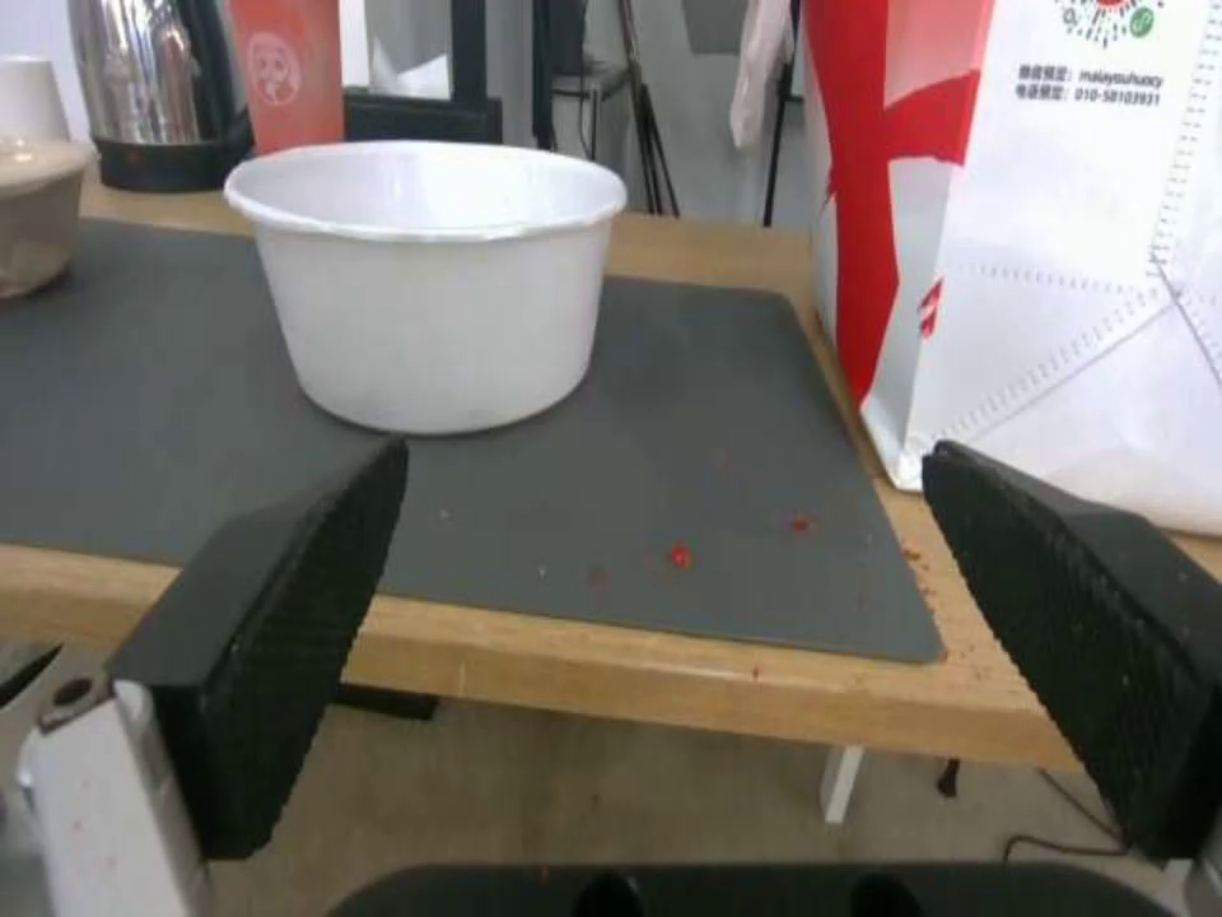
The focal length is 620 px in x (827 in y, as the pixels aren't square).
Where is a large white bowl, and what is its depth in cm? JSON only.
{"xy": [427, 273], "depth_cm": 29.4}
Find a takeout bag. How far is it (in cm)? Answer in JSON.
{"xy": [1018, 229], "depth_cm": 29.1}
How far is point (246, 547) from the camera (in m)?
0.08
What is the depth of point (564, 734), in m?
1.16
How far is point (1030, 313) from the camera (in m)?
0.30
